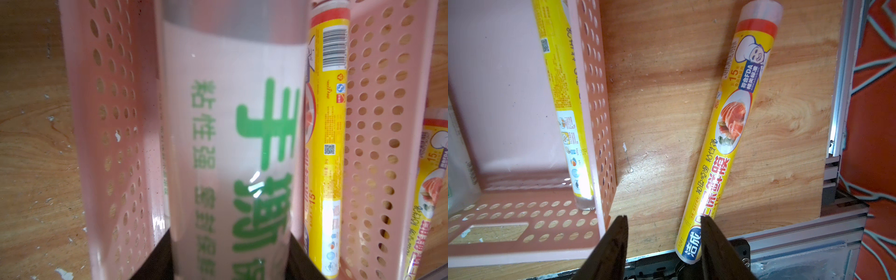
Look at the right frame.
To bring the tool in line with the yellow roll located at (727,135), nudge it right.
The vertical component of the yellow roll located at (727,135)'s offset from the gripper axis, in the wrist image, is 11 mm up.
Depth-wise, along the approach, the yellow roll located at (727,135) lies in front of the fingers by 98 mm.
